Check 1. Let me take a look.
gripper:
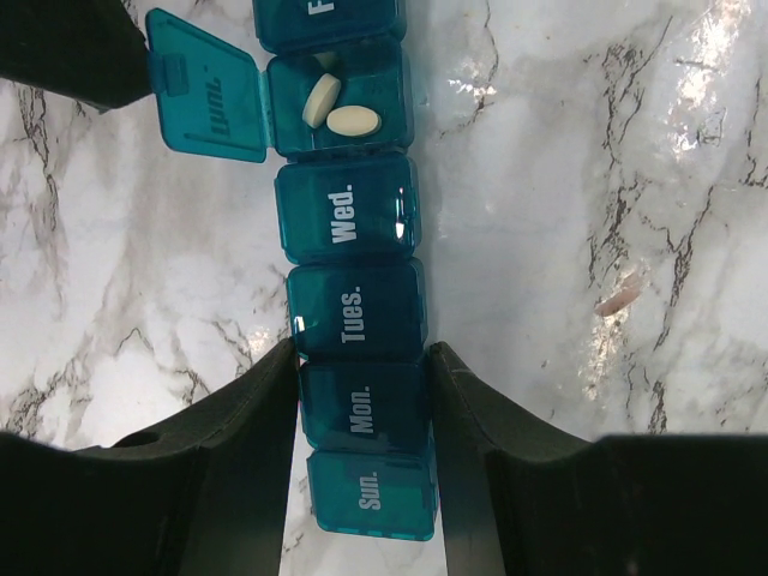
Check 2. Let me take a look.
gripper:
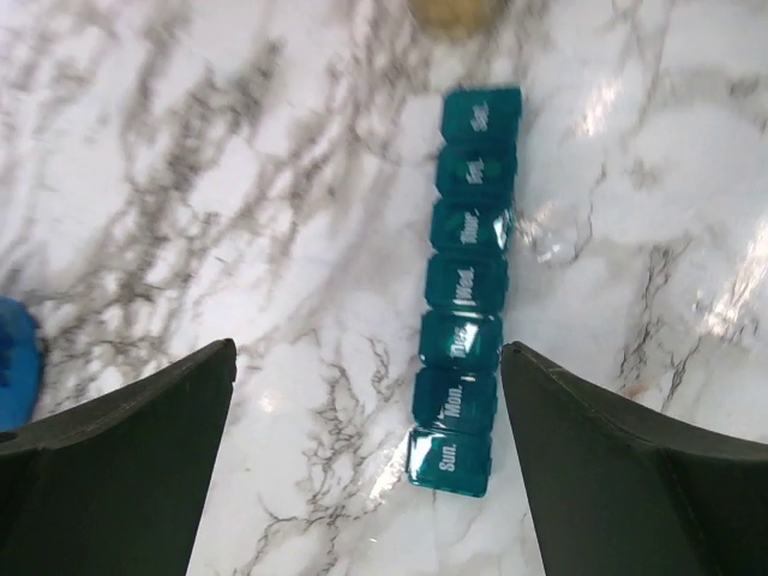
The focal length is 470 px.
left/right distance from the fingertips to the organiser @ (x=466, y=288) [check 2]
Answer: Right 4.5 centimeters.
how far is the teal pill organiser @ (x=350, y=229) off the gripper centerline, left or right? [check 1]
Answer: Left 0.4 centimeters.
